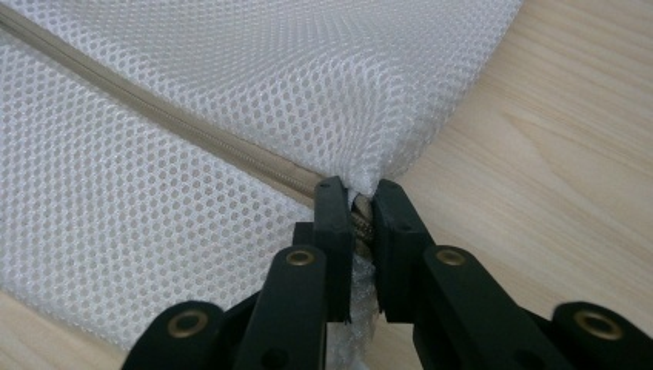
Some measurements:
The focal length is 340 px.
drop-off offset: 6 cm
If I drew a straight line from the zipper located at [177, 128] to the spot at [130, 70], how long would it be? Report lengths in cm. About 3.3 cm.
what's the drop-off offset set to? 6 cm
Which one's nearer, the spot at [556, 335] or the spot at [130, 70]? The spot at [556, 335].
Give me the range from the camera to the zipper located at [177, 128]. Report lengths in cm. About 14.2 cm.
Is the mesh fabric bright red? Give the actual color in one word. White
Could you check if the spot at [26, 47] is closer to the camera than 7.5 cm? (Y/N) N.
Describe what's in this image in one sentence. A black two-fingered gripper is pinching the edge of a white mesh bag with a beige zipper, lying on a light wood-grain surface.
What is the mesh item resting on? The mesh item is on a light wood-grain surface.
